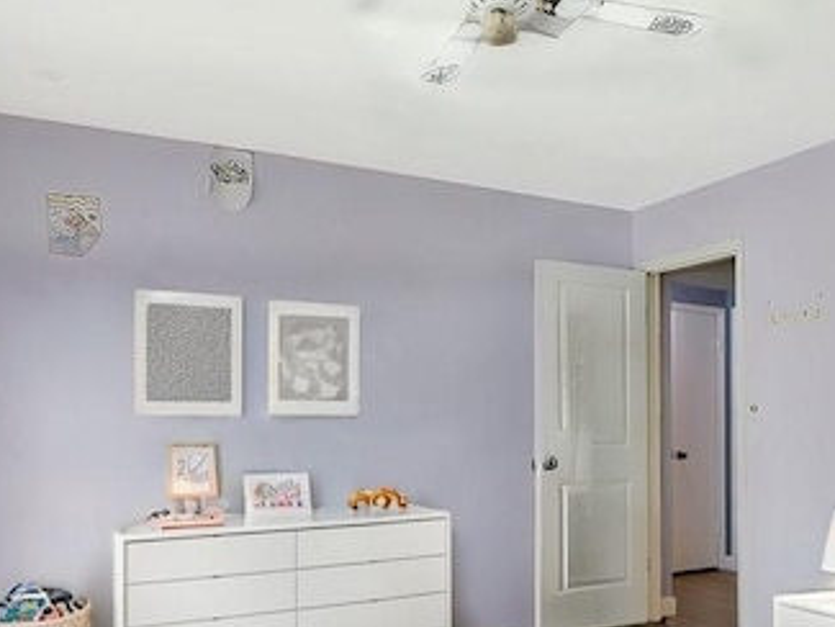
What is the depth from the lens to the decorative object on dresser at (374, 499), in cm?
401.2
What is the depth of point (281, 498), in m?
3.787
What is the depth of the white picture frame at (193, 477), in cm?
369.9
